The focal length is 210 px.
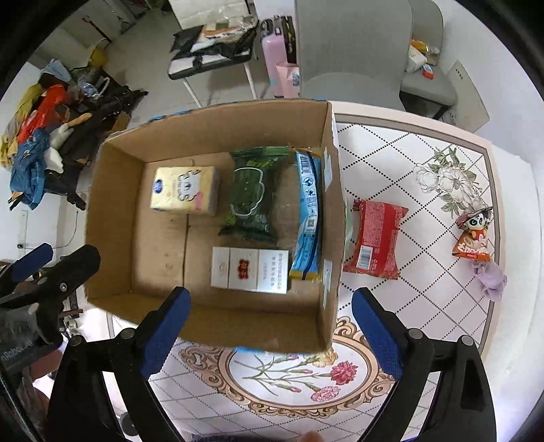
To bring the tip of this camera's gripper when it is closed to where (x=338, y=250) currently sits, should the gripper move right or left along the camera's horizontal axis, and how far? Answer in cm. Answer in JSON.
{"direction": "right", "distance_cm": 6.3}

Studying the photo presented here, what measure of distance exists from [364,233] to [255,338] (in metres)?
0.187

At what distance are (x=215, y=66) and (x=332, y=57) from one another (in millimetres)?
552

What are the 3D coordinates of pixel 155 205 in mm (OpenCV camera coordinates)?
(-168, -38, 274)

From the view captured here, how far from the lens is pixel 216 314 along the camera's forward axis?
26.2cm

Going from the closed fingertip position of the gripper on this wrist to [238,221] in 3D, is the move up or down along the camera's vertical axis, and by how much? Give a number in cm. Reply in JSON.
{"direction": "up", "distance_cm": 4.9}

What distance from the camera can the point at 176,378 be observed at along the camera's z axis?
12.09 inches

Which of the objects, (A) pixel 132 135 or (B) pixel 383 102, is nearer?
(A) pixel 132 135

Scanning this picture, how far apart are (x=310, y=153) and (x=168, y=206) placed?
219 mm

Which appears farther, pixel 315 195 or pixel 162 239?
pixel 162 239

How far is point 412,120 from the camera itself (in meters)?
0.279

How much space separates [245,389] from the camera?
0.287m

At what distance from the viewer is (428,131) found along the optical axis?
0.274 meters

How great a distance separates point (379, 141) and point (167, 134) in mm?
328

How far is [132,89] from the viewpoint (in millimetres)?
1369

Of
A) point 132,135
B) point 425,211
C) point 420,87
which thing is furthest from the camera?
point 420,87

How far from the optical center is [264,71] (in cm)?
114.9

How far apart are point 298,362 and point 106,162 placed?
448 mm

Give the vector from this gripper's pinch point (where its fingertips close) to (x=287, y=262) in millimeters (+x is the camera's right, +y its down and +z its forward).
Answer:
(21, 5, 140)

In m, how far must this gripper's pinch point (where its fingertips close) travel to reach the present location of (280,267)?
0.143

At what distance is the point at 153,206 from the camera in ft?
0.901

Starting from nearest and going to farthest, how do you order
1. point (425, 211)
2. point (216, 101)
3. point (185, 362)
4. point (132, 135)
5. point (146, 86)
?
point (132, 135) < point (425, 211) < point (185, 362) < point (216, 101) < point (146, 86)

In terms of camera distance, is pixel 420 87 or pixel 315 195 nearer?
pixel 315 195

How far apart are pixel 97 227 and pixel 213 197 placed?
0.660ft

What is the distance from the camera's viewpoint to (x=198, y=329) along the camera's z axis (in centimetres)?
20.8

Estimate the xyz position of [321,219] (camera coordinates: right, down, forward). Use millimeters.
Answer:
(66, -14, 263)

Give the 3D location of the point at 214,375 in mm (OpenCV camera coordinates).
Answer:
(-99, 256, 297)
